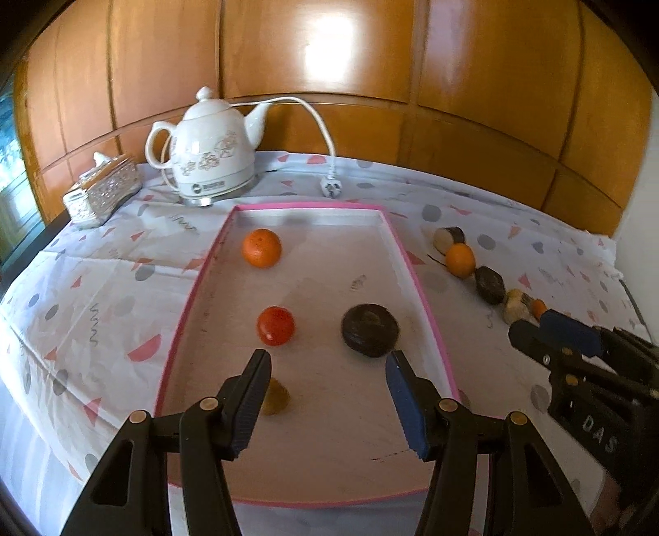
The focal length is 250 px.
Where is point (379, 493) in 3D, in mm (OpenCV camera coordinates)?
(32, 126, 114)

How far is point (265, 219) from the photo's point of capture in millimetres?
305

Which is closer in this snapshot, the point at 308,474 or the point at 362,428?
the point at 308,474

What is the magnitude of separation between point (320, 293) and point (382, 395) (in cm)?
10.8

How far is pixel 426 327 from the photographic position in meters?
0.183

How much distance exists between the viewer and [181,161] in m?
0.312

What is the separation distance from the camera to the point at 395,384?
0.099 m

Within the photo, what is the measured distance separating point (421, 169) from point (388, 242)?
290mm

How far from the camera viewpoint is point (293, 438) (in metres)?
0.140

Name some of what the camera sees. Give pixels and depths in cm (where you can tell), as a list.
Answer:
- glittery tissue box [103, 191]
- pink-rimmed tray [415, 284]: 20.8 cm
- white ceramic kettle [213, 152]: 31.4 cm
- dark round fruit [370, 330]: 17.6 cm
- red tomato [275, 325]: 17.7 cm

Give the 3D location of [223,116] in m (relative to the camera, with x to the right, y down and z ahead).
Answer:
(-0.159, -0.264, 0.302)

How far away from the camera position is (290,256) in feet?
0.874

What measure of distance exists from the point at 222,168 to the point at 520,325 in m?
0.408

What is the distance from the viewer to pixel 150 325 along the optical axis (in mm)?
197

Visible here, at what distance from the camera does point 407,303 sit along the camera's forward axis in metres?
0.222

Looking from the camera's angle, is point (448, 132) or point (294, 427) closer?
point (294, 427)

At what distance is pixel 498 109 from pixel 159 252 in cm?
63.6

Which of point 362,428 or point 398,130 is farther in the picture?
point 398,130
